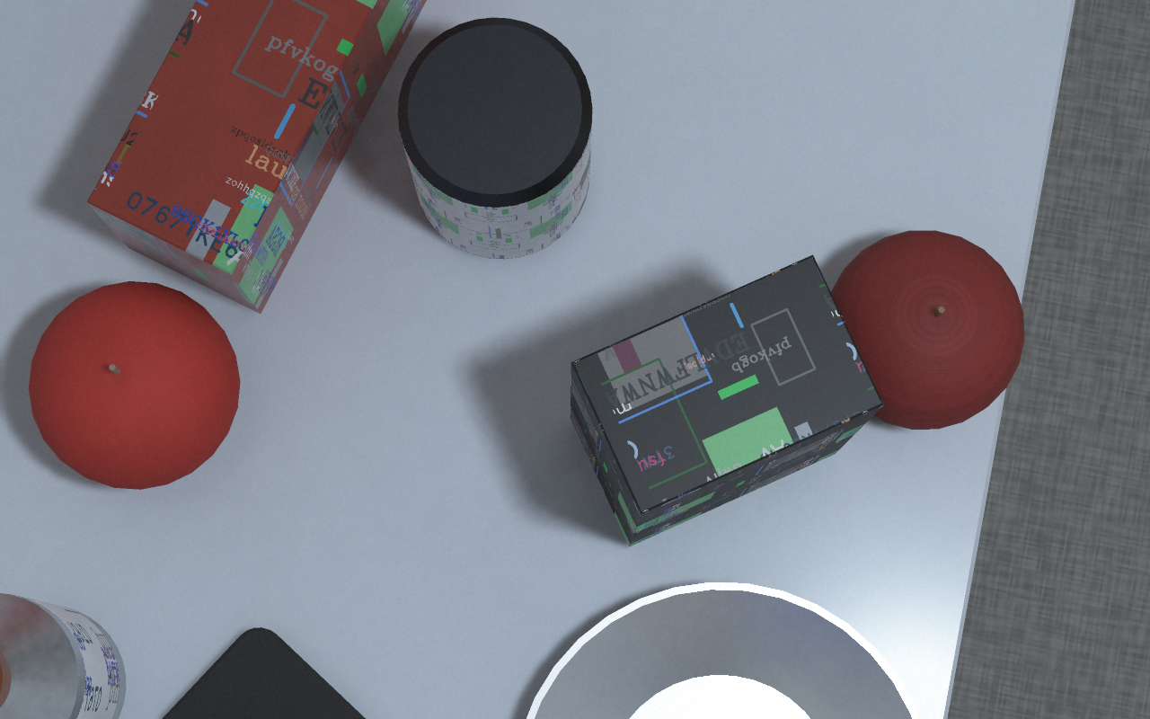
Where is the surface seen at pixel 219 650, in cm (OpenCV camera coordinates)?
(-14.6, 11.9, 98.5)

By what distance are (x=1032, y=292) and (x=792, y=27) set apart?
702mm

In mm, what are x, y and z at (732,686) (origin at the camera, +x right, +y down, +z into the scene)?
(64, 133, 979)

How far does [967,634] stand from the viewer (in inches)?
64.82

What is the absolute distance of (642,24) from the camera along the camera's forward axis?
1.025 metres

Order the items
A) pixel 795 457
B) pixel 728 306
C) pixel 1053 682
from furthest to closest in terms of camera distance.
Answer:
pixel 1053 682 → pixel 795 457 → pixel 728 306

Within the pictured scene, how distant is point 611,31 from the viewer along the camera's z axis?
3.362 ft

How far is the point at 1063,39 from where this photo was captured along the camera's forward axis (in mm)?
1025

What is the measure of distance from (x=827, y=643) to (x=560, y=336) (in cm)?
16.9

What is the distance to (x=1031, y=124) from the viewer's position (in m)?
1.019

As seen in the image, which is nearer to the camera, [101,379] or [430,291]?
[101,379]

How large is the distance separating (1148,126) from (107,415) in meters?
0.991

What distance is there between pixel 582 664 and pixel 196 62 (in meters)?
0.283

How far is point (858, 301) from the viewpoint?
94.4 centimetres

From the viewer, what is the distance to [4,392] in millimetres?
1000

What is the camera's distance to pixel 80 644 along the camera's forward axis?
906mm

